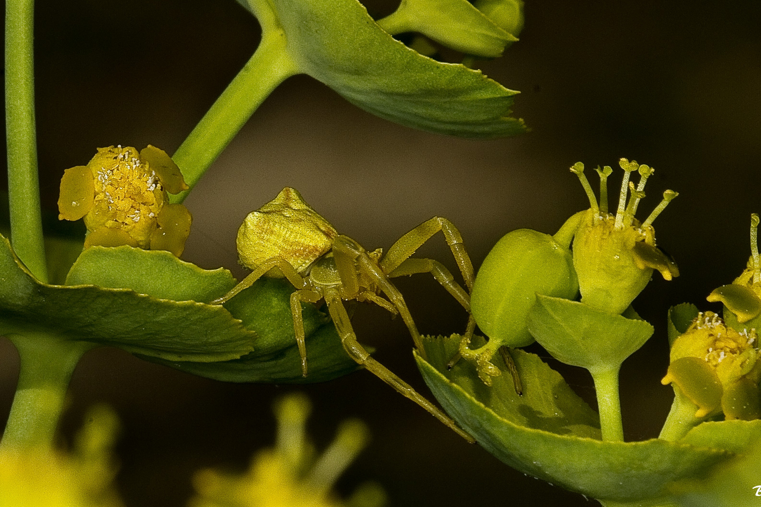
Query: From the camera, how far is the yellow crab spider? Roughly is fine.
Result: 8 cm
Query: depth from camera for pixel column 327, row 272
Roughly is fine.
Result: 8 cm
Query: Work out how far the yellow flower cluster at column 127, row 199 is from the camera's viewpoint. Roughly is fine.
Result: 7 cm
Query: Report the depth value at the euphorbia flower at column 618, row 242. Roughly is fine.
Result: 7 cm
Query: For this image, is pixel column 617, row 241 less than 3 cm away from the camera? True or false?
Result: false
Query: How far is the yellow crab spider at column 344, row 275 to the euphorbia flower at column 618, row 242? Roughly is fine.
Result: 2 cm
